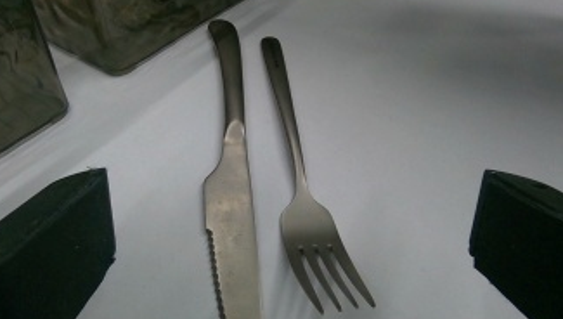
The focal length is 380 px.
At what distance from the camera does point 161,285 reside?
136 mm

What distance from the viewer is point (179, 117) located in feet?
0.650

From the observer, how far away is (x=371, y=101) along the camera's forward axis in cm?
22.4

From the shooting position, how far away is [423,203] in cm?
17.7

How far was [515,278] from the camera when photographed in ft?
0.258

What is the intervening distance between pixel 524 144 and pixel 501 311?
0.348 feet

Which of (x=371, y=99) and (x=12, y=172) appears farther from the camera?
(x=371, y=99)

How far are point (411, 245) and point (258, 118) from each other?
0.098 metres

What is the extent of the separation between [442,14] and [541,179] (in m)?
0.171

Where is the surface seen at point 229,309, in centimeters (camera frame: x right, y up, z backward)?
(-1.9, -5.3, -13.3)

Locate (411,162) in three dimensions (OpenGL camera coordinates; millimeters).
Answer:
(65, -1, -194)

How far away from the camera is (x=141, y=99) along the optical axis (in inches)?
8.04

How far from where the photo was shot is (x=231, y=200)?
16.5cm

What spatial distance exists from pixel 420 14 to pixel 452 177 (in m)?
0.173

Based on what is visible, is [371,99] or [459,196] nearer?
[459,196]

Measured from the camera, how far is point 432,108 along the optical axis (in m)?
0.226

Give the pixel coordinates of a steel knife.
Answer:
(232, 210)

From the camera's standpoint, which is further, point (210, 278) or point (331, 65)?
point (331, 65)
